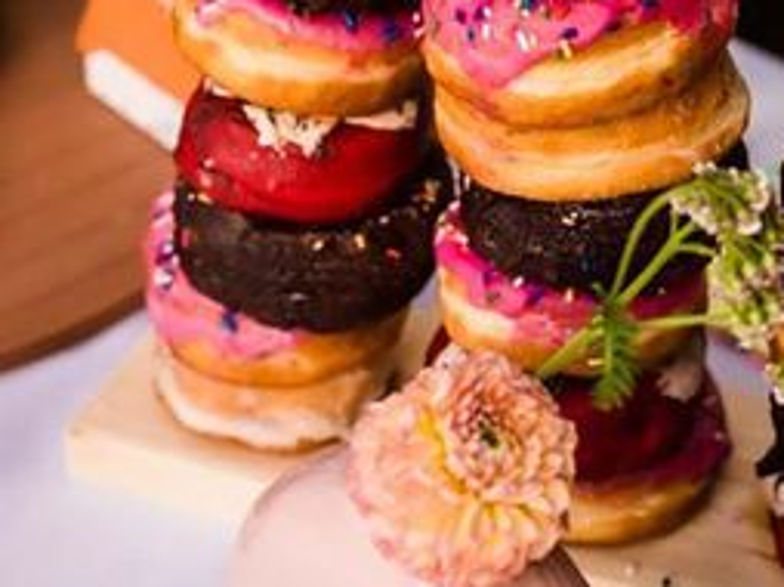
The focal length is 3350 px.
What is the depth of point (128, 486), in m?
1.07
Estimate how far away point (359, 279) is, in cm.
103.8
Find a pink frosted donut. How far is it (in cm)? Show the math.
Pixel: (572, 38)
Edges: (427, 41), (733, 32)
Size in the image = sqrt((733 - 427)^2 + (41 - 32)^2) = 306 px
Real size ≈ 8.5 cm
Distance from the camera = focal length * real size / size in the image = 3350 * 8.5 / 306 = 93.1 cm
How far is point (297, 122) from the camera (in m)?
1.02
